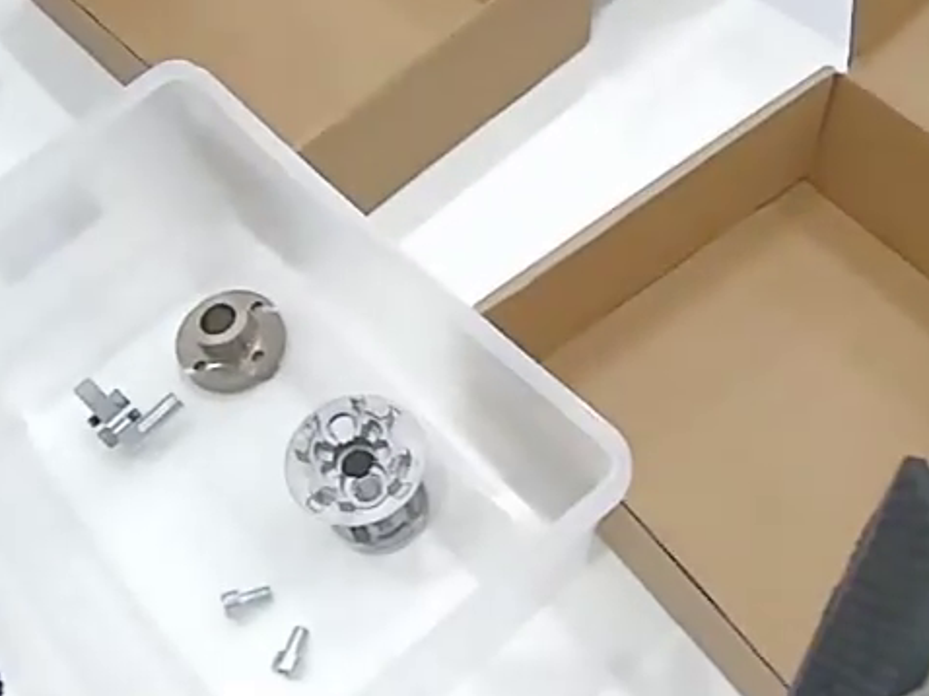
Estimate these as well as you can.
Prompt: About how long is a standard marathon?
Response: About 42 kilometres

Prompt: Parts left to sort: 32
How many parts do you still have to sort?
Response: 32 parts

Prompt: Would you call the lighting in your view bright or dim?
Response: Bright

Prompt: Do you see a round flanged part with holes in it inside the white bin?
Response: Yes, there is a round flanged part with holes in the white bin.

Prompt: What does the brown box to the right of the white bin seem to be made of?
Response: It seems to be made of cardboard.

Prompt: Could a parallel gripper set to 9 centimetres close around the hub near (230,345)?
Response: yes

